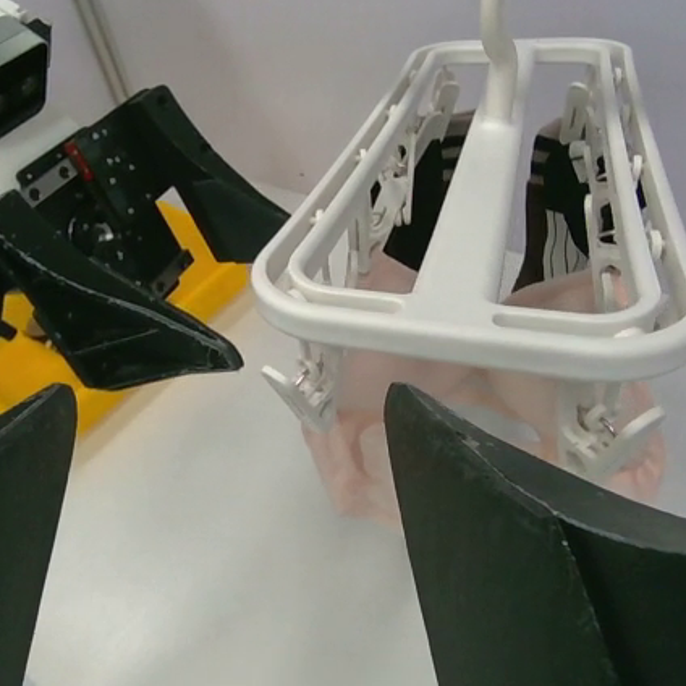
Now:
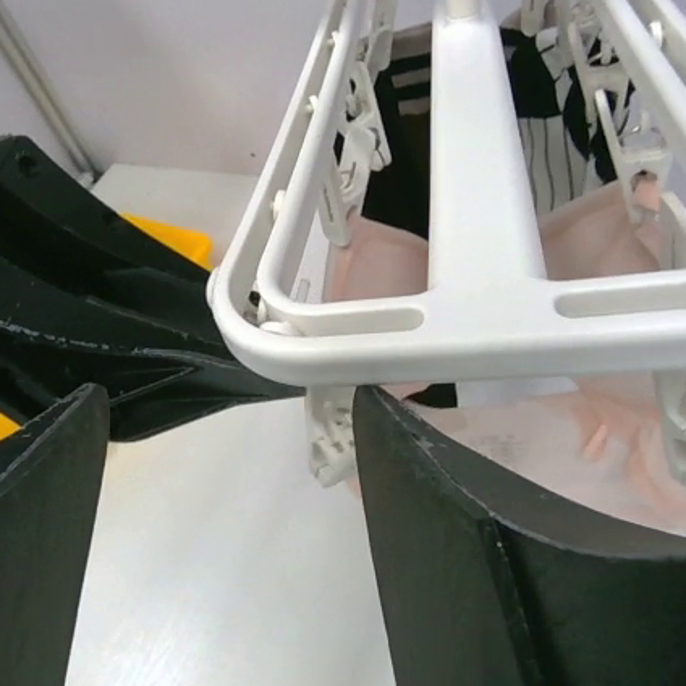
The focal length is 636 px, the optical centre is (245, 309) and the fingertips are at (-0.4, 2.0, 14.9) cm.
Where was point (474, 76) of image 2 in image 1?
[491, 164]
